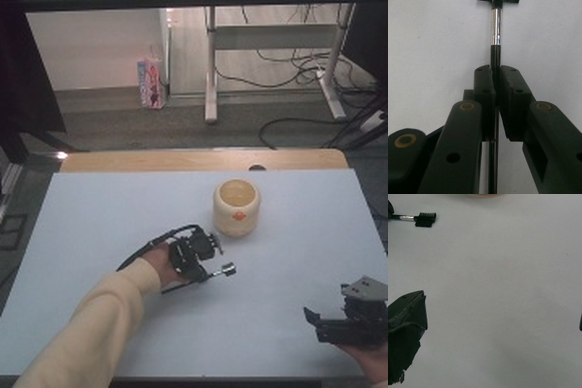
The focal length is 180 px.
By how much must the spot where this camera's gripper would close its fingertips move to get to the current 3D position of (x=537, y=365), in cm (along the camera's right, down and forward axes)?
(3.6, 5.8, 3.8)

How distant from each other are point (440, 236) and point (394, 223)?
0.07 meters

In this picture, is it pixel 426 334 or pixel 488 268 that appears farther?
pixel 488 268

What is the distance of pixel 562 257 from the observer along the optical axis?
8.11 inches

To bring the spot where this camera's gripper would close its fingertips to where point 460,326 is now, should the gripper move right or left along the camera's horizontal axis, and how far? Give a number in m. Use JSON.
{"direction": "left", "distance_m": 0.033}

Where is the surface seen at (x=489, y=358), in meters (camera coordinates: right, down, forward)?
(0.004, 0.059, 0.154)

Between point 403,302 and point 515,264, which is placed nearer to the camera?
point 403,302

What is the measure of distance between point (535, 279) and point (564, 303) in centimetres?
3.9

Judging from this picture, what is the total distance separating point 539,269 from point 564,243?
55 millimetres

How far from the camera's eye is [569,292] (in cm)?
18.3

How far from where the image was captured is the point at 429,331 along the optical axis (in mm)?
167

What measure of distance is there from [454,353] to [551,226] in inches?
7.83

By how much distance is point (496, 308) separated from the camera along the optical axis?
6.96 inches

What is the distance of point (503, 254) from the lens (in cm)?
21.1

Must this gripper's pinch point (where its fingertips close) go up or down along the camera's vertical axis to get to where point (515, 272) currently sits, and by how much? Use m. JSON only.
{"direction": "up", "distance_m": 0.027}

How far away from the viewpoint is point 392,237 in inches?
9.14

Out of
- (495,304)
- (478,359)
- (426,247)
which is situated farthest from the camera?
(426,247)

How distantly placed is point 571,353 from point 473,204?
233mm

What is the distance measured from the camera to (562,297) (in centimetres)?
18.0

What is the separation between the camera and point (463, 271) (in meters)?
0.20

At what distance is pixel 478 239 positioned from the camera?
225 mm

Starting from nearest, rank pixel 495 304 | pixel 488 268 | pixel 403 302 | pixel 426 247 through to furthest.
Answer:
pixel 403 302 < pixel 495 304 < pixel 488 268 < pixel 426 247

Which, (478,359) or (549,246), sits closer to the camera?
(478,359)

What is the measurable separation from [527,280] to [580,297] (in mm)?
56

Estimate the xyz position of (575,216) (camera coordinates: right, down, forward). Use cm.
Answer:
(12.5, -10.4, 24.2)

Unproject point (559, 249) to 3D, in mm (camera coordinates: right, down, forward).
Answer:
(91, -51, 212)

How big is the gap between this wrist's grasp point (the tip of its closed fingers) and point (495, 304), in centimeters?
6.7
